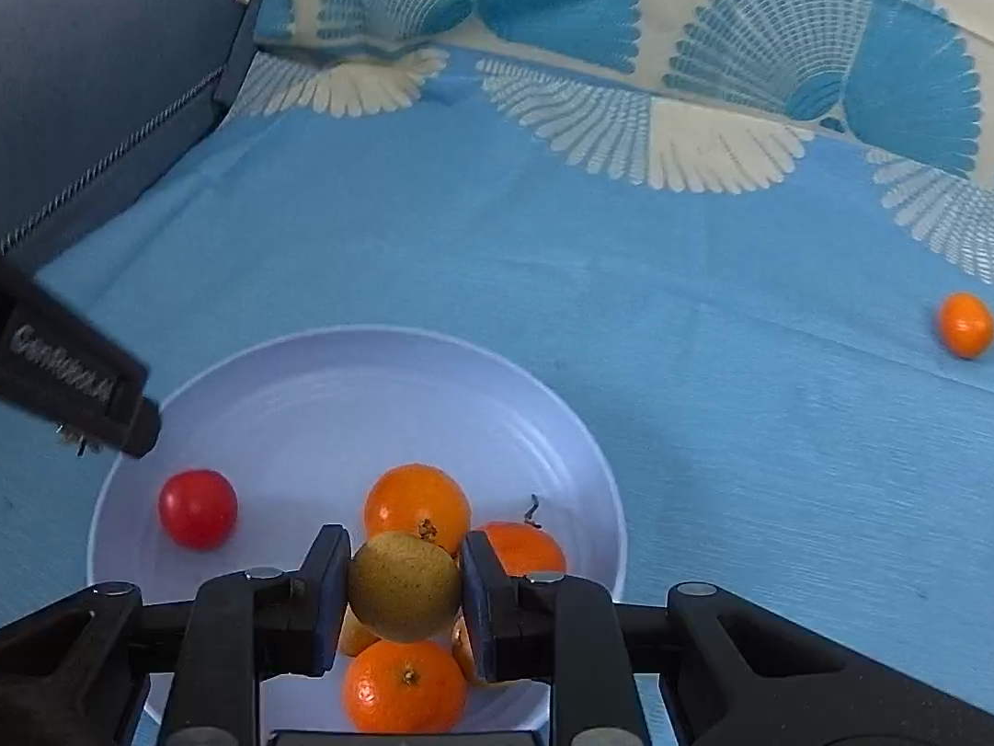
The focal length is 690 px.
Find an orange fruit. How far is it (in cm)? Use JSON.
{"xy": [395, 686], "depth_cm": 19.1}
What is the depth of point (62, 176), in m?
0.383
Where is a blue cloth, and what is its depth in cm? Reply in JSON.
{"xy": [748, 354], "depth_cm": 31.5}
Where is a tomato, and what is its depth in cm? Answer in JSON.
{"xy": [196, 504], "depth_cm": 24.4}
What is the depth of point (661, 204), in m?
0.398
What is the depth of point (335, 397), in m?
0.296
